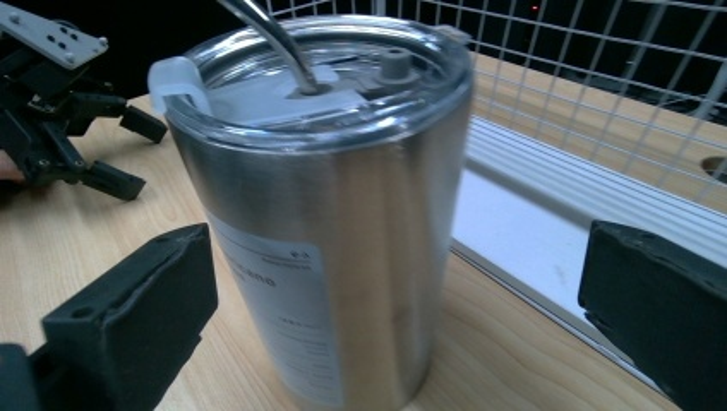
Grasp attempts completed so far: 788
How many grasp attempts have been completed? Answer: 788 grasp attempts
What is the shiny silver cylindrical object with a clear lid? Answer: A metal tumbler
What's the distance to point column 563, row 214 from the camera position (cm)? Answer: 26.6
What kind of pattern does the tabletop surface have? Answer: Wood grain
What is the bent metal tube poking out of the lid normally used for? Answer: Sipping a drink
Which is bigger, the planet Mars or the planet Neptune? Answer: Neptune
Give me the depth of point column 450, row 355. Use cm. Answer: 20.9
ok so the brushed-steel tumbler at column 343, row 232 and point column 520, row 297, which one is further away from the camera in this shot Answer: point column 520, row 297
